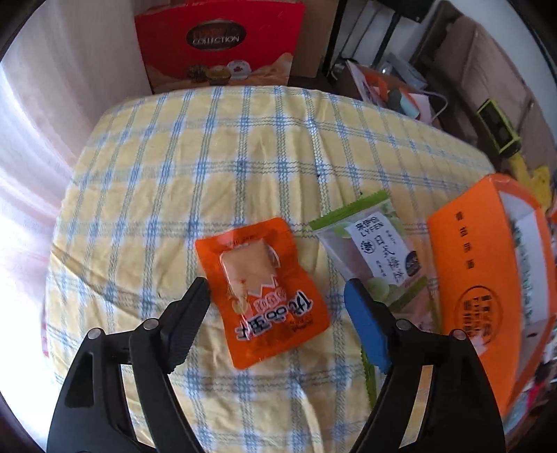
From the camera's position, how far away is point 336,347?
11.1 cm

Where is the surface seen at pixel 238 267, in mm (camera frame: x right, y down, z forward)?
(-21, 23, 116)

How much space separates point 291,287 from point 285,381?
5.7cm

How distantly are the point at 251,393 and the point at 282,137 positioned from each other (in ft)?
0.59

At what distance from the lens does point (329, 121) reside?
0.573 ft

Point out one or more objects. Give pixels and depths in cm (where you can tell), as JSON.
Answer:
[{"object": "orange box", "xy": [480, 278]}, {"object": "checked tablecloth", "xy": [208, 156], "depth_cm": 14.8}, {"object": "orange snack packet", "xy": [261, 289], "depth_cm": 11.2}, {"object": "green-edged tea packet", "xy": [374, 251], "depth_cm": 12.0}]

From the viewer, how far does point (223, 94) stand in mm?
173

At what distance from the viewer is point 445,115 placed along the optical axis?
1.574ft

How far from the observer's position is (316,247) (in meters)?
0.13

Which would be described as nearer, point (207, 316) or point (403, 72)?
point (207, 316)

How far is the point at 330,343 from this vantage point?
11.2 centimetres

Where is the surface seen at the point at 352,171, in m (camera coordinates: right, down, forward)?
(0.059, -0.042, 0.159)

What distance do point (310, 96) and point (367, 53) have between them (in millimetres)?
833

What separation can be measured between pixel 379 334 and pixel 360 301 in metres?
0.02

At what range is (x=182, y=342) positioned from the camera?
2.87 inches

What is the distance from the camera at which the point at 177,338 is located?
69 millimetres

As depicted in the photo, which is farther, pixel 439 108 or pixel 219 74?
pixel 439 108

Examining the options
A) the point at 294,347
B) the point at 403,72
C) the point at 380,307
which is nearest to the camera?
the point at 380,307
